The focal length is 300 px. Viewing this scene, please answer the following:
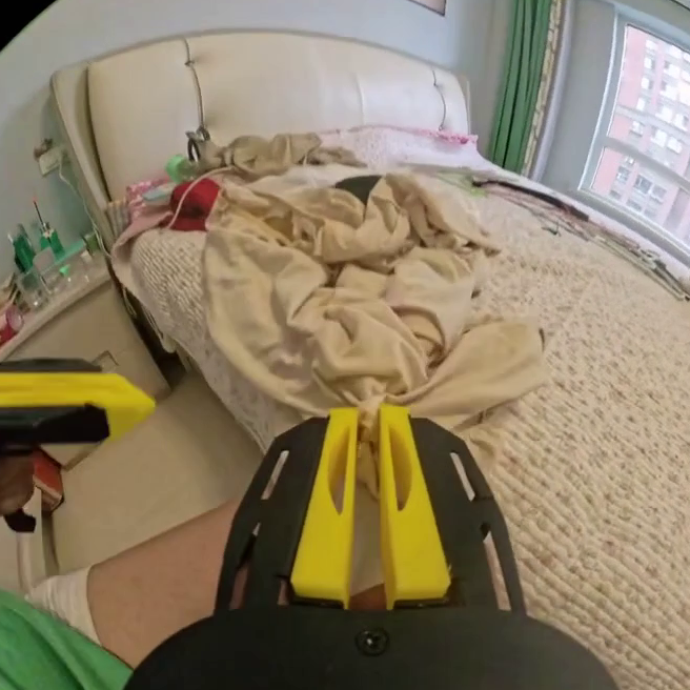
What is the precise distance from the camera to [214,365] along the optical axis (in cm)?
47.4

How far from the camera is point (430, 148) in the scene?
5.146 feet

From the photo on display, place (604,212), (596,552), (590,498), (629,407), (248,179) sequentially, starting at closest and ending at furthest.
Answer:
(596,552) → (590,498) → (629,407) → (248,179) → (604,212)

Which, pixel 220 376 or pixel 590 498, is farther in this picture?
pixel 220 376

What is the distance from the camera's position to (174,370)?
1.27 metres

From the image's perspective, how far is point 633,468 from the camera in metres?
0.20

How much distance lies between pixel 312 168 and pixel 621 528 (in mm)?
888

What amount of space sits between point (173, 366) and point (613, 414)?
1.51m

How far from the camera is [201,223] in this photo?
2.177 feet

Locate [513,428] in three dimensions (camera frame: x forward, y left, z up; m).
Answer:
(0.245, -0.161, -0.074)

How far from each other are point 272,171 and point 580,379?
0.79 meters

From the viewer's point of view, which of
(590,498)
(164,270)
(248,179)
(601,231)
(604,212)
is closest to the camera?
(590,498)

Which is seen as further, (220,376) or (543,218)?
(543,218)

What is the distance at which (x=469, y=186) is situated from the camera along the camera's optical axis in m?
1.13

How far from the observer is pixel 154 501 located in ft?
2.80

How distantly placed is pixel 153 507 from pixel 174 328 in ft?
2.28

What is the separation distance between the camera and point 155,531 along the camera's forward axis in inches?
30.11

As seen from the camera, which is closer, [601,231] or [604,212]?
[601,231]

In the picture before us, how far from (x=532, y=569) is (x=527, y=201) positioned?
139.5 centimetres

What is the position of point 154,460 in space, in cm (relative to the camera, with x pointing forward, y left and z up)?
(97.6, 76.3, -40.4)

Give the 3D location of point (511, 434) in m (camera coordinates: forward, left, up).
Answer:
(0.240, -0.156, -0.078)

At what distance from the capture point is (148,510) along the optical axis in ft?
2.71

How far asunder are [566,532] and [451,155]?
2.08 meters
